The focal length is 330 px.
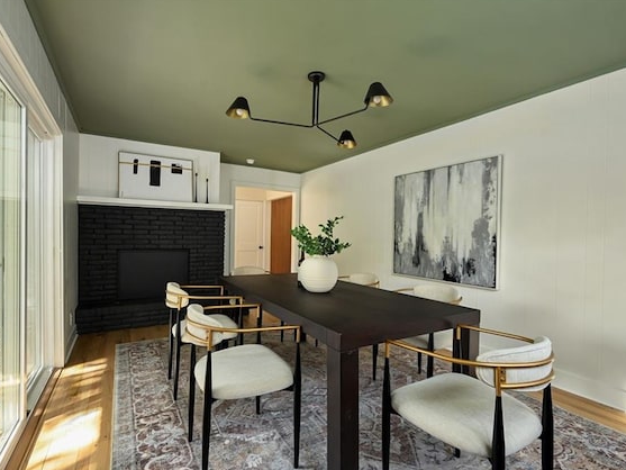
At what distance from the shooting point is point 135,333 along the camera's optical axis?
3.71m

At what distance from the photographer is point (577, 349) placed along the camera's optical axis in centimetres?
256

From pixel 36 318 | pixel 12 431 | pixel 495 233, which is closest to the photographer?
pixel 12 431

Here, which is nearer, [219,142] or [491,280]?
[491,280]

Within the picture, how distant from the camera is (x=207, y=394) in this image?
4.93 ft

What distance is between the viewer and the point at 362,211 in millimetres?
4658

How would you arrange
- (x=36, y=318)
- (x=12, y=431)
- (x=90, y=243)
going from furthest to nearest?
(x=90, y=243), (x=36, y=318), (x=12, y=431)

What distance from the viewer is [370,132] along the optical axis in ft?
12.4

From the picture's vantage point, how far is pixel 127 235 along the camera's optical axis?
4.17 metres

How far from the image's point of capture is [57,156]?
261cm

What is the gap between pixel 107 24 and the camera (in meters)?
1.83

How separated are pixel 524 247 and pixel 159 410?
304 cm

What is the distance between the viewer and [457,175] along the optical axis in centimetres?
334

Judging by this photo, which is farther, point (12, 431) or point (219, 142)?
point (219, 142)

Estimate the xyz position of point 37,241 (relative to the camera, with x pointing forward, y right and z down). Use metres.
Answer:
(2.42, -2.10, 0.05)

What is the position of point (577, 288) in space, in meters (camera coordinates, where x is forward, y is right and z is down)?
(2.55, 1.96, 0.40)

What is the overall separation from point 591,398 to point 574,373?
17cm

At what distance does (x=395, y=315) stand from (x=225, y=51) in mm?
1921

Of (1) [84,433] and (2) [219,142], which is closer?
(1) [84,433]

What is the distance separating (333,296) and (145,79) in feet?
7.14

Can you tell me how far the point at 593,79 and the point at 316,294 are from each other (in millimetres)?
2525

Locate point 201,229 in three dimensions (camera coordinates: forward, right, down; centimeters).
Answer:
(471, -162, -7)

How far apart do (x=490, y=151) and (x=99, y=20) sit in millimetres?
3152
